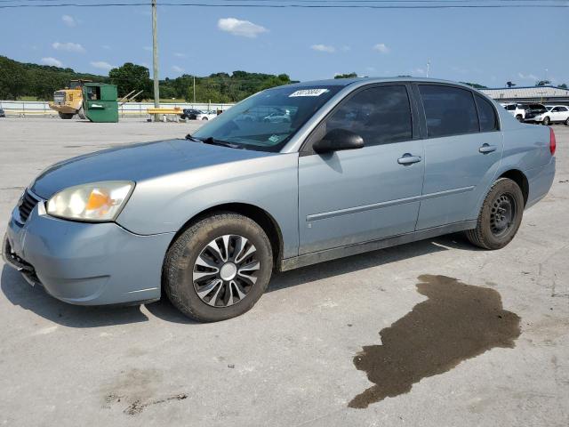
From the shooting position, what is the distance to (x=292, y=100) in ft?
13.0

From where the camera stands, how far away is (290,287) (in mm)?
3877

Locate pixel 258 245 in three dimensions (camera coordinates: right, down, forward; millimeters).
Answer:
(-175, 210, 3287)

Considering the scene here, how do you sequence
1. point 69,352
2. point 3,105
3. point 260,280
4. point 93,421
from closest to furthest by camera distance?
1. point 93,421
2. point 69,352
3. point 260,280
4. point 3,105

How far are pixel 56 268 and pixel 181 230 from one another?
0.74 meters

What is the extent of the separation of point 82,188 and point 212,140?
4.18 ft

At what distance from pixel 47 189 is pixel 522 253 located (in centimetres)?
424

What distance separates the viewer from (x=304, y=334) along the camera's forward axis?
3.09m

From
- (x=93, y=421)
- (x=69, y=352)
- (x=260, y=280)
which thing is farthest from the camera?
(x=260, y=280)

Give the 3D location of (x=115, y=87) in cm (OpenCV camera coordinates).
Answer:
(-1114, -827, 3244)

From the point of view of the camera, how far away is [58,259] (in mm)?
2779

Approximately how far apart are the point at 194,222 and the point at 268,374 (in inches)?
40.7

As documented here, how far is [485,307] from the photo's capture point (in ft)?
11.7

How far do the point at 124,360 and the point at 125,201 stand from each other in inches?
35.2

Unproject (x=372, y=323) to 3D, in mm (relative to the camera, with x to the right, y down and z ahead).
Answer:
(586, 728, 3270)

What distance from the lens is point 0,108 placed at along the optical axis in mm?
39125

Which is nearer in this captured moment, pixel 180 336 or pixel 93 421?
pixel 93 421

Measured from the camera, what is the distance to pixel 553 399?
2.45 meters

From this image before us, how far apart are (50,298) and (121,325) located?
0.71 metres

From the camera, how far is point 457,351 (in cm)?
293

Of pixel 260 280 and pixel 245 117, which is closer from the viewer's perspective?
pixel 260 280

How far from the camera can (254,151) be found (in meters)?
3.43

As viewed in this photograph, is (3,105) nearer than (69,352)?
No
